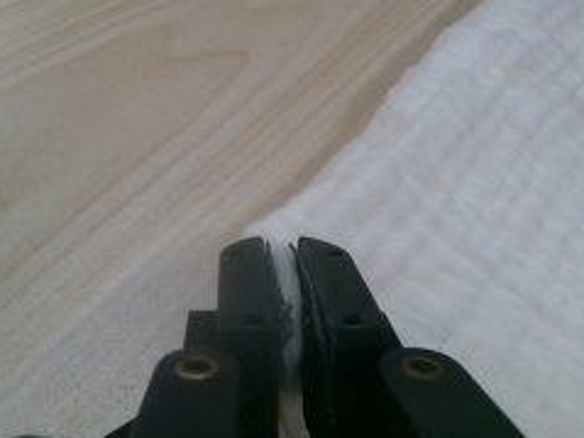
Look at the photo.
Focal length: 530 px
In camera coordinates, the cloth at (568, 199) has a depth of 158mm.
Checking the surface at (401, 18) against the surface at (436, 373), the farther from the camera turns out to be the surface at (401, 18).
The surface at (47, 250) is at a depth of 108mm.
The surface at (438, 140) appears at a camera distance of 150mm.
The depth of the surface at (573, 96) minus the depth of the surface at (182, 3) comes out to 28mm.
The camera depth at the surface at (553, 15) is 219mm.
The cloth at (568, 199) and the surface at (436, 373) sit about 109mm from each other.
